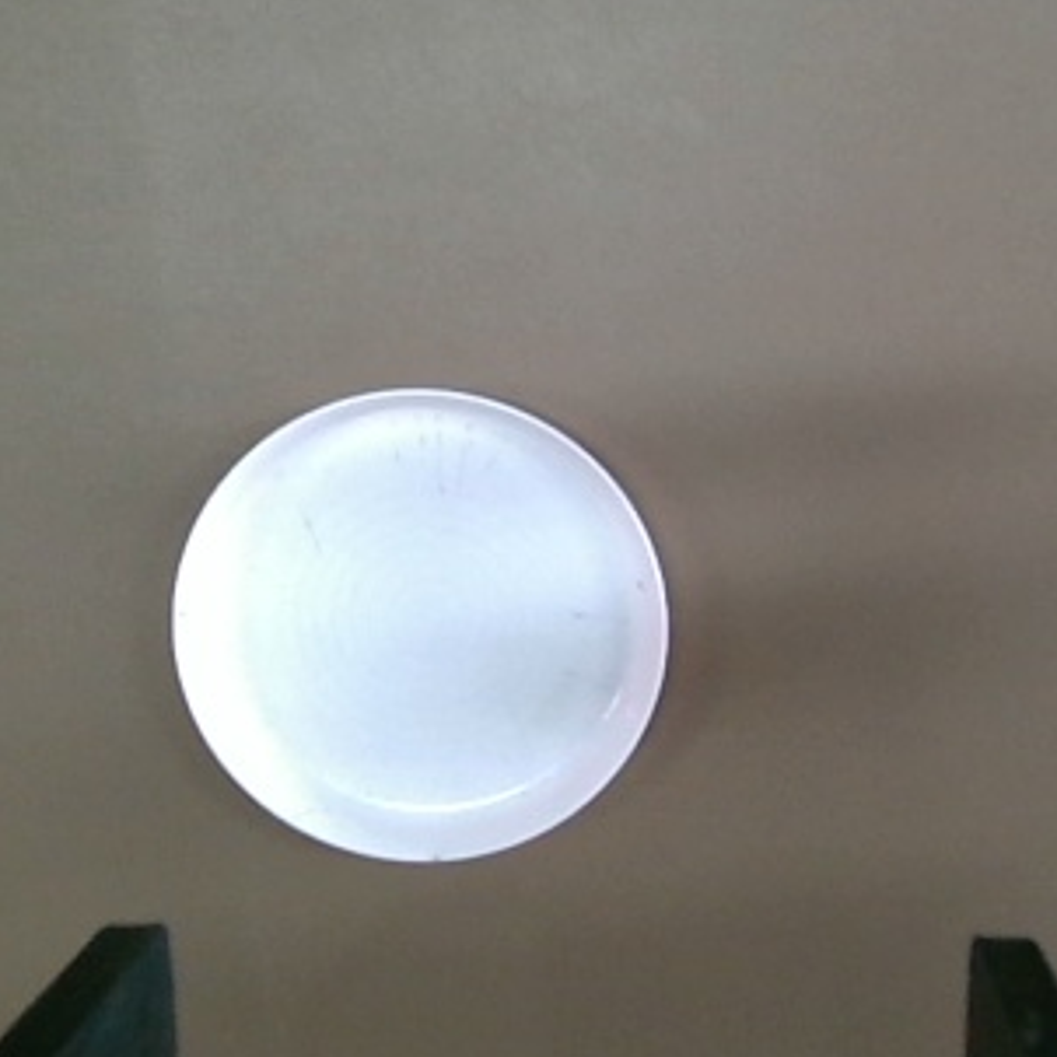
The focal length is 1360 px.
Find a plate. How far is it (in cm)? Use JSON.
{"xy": [421, 589], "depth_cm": 52.3}
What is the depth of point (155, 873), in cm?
53.9
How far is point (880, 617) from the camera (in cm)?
53.9
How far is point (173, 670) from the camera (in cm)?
52.6
